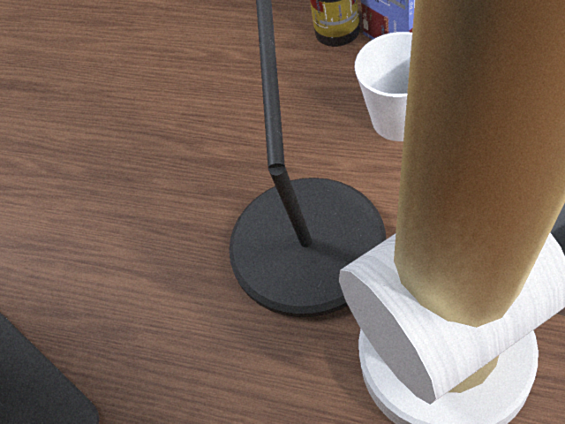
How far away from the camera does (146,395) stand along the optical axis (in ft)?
2.087

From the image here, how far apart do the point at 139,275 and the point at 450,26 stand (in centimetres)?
52.1

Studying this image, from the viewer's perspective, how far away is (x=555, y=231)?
24.69 inches

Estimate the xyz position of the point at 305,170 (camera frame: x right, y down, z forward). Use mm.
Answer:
(24, -44, 749)

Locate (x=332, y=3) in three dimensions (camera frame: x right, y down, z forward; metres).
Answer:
(0.056, -0.232, 0.790)

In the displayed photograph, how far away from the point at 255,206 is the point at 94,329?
196 millimetres

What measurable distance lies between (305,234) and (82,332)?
0.238 m

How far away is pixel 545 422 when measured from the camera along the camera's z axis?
571 millimetres

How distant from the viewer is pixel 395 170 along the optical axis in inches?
28.79

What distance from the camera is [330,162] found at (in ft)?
2.460

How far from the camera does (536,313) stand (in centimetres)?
47.1

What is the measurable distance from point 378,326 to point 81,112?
509 millimetres

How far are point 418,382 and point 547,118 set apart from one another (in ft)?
0.875

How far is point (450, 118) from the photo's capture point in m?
0.280

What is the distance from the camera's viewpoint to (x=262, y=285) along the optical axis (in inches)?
25.96

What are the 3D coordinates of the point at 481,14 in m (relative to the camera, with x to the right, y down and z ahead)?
(0.064, -0.063, 0.227)

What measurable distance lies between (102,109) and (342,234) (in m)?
0.352

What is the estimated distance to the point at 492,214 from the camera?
32.4 cm
